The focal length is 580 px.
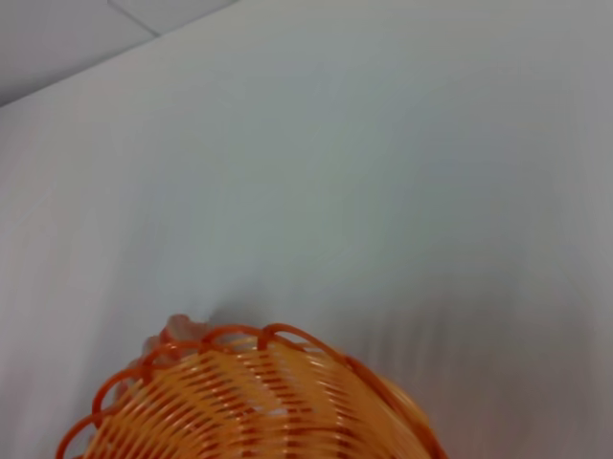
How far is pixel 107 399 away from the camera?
390 millimetres

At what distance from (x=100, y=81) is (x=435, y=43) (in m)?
0.380

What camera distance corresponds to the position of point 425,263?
0.267m

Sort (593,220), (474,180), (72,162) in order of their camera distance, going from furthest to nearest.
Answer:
(72,162)
(474,180)
(593,220)

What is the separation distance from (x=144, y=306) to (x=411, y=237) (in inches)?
8.28

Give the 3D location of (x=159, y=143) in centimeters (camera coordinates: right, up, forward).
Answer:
(-12.1, 6.9, 45.9)

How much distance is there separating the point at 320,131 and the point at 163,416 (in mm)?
179

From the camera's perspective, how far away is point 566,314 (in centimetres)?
21.9

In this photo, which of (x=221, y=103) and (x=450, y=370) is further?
(x=221, y=103)

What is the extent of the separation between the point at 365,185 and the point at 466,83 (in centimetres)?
7.1

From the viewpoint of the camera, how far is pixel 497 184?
0.841 feet

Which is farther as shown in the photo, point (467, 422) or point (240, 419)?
point (240, 419)

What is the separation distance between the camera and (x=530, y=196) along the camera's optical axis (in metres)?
0.245

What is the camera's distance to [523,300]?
0.761 feet

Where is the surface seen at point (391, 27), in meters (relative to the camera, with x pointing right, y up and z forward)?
(0.045, 0.117, 0.333)

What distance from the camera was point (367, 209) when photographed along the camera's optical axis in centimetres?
30.0

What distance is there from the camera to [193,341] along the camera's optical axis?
0.296 m

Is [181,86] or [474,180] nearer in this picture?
[474,180]

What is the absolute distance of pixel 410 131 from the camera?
0.299 meters

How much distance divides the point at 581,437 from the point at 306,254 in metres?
0.160

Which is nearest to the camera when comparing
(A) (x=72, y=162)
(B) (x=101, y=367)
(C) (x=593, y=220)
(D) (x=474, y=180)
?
(C) (x=593, y=220)

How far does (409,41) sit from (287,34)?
107 mm

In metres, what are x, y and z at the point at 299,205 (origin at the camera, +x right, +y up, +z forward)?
(-0.008, 0.015, 0.334)
